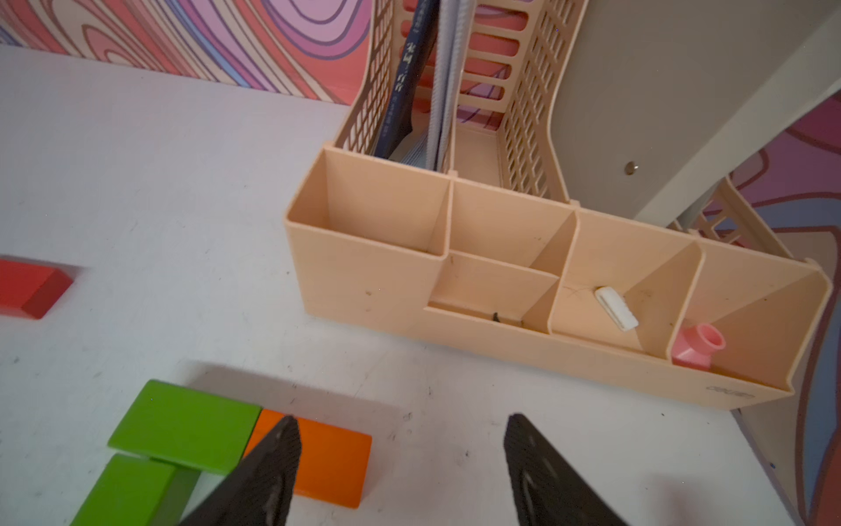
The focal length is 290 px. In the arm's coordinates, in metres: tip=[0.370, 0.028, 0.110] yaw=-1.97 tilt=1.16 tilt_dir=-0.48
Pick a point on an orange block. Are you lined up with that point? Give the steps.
Orange block: at (334, 448)
Where the gripper would land, going straight down: (378, 471)
Offset right in the image ≈ -0.026 m
Offset up in the image ≈ 0.007 m
Image right, in the arm's axes = (cos(yaw), sin(yaw)) = (cos(-1.97), sin(-1.97)) = (-0.389, -0.921)
Image up, in the arm's axes = (-sin(yaw), cos(yaw)) = (0.921, -0.389)
Move = offset right × image right + offset up × image up = -0.026 × (-0.389, -0.921) + 0.007 × (0.921, -0.389) = (0.017, 0.021) m
Goal = tip + move = (0.370, 0.028) + (0.017, 0.021) = (0.387, 0.049) m
Distance to move = √(0.017² + 0.021²) = 0.027 m
Lined up (within 0.02 m)? 0.027 ≥ 0.02, so no
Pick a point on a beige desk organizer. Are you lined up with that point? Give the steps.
Beige desk organizer: at (418, 272)
Where the gripper would land, going straight down: (378, 471)
Offset right in the image ≈ 0.008 m
Offset up in the image ≈ 0.074 m
Image right, in the arm's axes = (cos(yaw), sin(yaw)) = (cos(-1.97), sin(-1.97)) = (-0.389, -0.921)
Image up, in the arm's axes = (-sin(yaw), cos(yaw)) = (0.921, -0.389)
Move = offset right × image right + offset up × image up = 0.008 × (-0.389, -0.921) + 0.074 × (0.921, -0.389) = (0.065, -0.036) m
Goal = tip + move = (0.370, 0.028) + (0.065, -0.036) = (0.435, -0.008) m
Distance to move = √(0.065² + (-0.036)²) = 0.074 m
Lined up (within 0.02 m)? 0.074 ≥ 0.02, so no
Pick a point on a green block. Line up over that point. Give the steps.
Green block: at (182, 426)
Where the gripper would land, going straight down: (378, 471)
Offset right in the image ≈ -0.100 m
Offset up in the image ≈ 0.012 m
Image right, in the arm's axes = (cos(yaw), sin(yaw)) = (cos(-1.97), sin(-1.97)) = (-0.389, -0.921)
Image up, in the arm's axes = (-sin(yaw), cos(yaw)) = (0.921, -0.389)
Move = offset right × image right + offset up × image up = -0.100 × (-0.389, -0.921) + 0.012 × (0.921, -0.389) = (0.050, 0.087) m
Goal = tip + move = (0.370, 0.028) + (0.050, 0.087) = (0.420, 0.115) m
Distance to move = √(0.050² + 0.087²) = 0.100 m
Lined up to begin with (within 0.02 m)? 0.100 ≥ 0.02, so no
